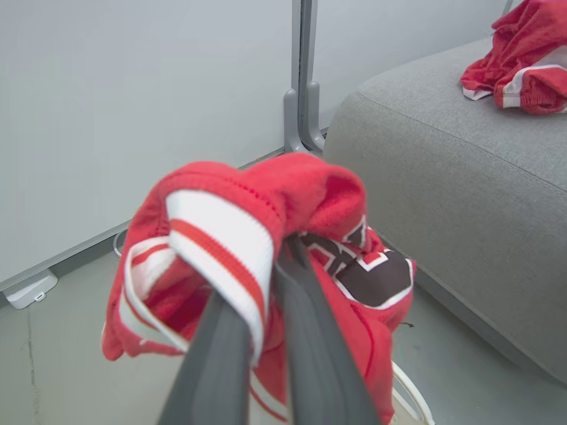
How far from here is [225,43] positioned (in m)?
0.556

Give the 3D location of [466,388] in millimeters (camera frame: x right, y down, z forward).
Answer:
(298, 288, 472)

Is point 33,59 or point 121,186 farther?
point 121,186

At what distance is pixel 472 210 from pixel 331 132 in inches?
11.28

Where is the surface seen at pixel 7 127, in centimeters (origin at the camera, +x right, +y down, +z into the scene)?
(-42.7, -13.2, 41.3)

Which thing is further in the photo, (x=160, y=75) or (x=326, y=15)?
(x=326, y=15)

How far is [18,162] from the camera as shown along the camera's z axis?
44.8cm

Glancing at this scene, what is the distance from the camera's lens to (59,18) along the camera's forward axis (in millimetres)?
380

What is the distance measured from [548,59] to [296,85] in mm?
512

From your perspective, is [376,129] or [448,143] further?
[376,129]

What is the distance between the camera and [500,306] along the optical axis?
0.395 metres

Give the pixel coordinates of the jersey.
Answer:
(262, 195)

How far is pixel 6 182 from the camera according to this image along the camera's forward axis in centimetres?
45.3

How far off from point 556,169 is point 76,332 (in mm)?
801

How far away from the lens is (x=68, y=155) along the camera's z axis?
49.2 cm

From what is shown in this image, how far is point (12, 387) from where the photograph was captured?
18.77 inches

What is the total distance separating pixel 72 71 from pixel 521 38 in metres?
0.635

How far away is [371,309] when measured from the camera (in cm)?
12.1
